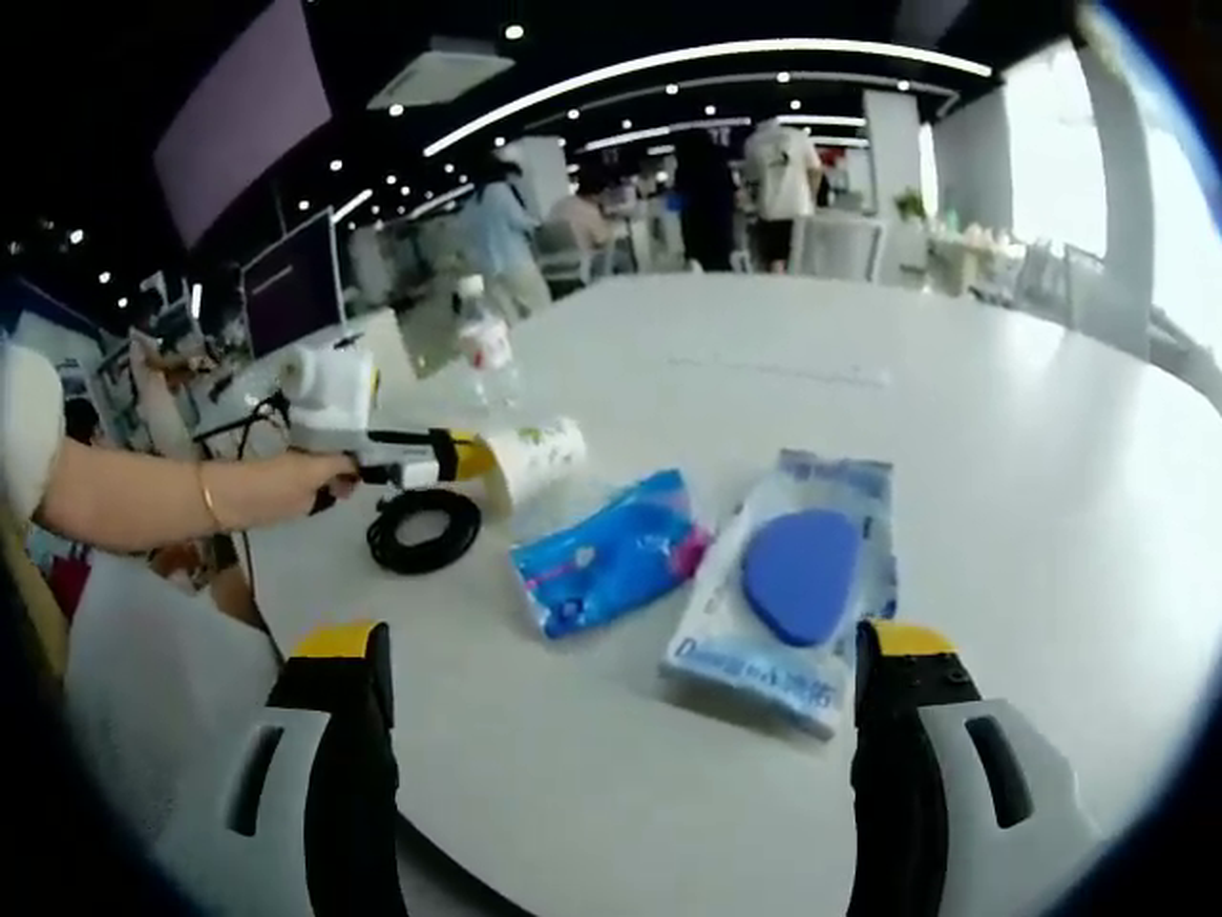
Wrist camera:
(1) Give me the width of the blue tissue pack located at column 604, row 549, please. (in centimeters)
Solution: about 7 cm
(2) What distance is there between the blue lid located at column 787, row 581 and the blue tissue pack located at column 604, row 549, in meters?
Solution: about 0.12 m
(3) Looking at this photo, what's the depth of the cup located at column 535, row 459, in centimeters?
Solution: about 31 cm
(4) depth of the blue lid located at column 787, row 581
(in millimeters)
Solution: about 221 mm
